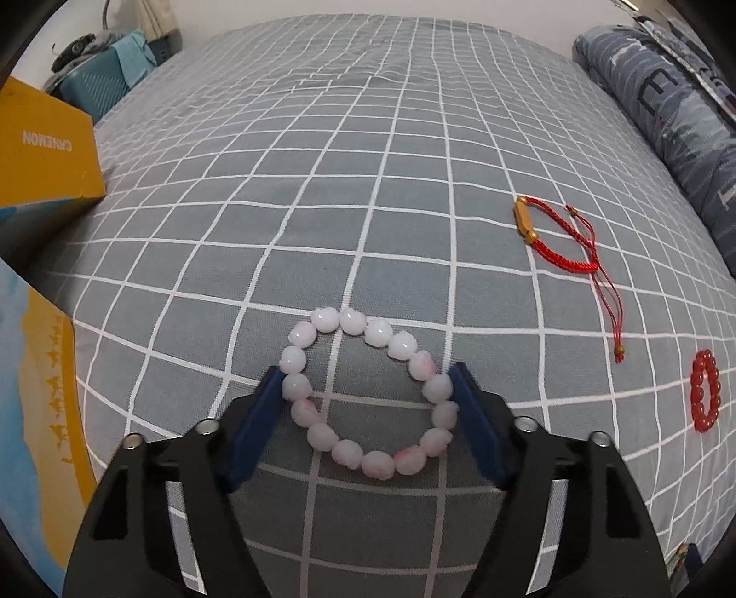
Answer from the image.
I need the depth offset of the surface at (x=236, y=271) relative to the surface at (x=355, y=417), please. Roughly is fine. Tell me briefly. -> About 0.04 m further away.
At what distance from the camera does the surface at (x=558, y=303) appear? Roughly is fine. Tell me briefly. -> 0.13 m.
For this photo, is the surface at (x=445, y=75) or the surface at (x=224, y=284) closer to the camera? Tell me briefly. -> The surface at (x=224, y=284), by the look of it.
